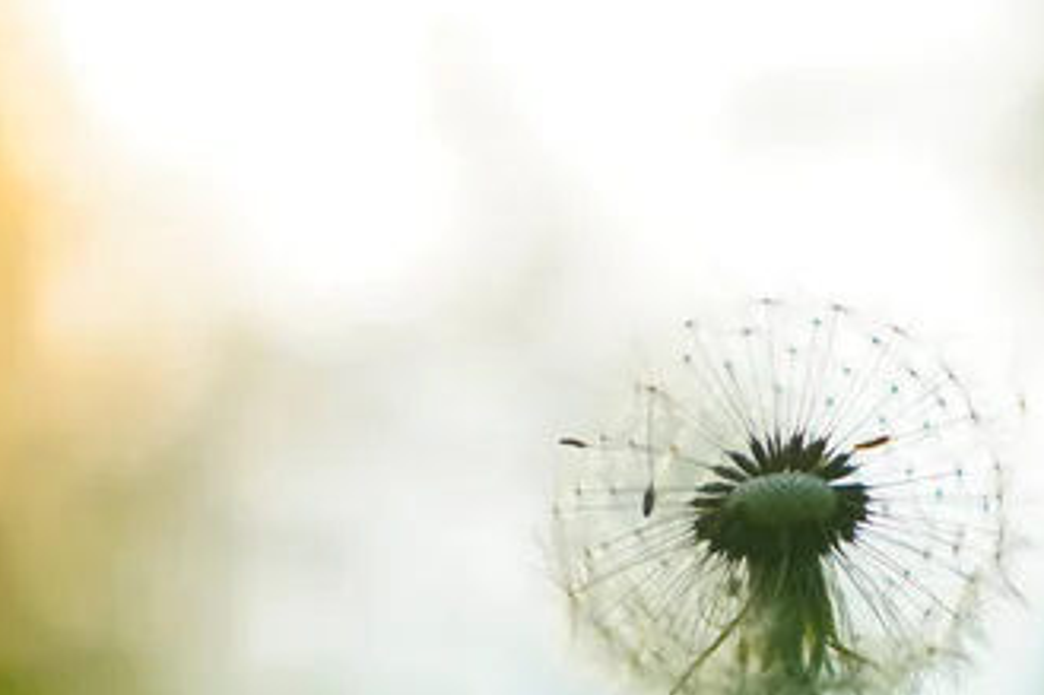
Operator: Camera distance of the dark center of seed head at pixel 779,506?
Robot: 27.6 centimetres
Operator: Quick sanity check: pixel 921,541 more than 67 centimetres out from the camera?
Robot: no
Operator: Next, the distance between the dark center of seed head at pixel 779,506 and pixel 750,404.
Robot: 2.8 centimetres
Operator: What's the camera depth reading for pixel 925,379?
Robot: 31.0 centimetres
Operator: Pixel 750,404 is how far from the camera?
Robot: 30.1 centimetres
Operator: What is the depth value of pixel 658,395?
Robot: 31.0 centimetres
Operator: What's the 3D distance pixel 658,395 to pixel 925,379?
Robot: 2.6 centimetres
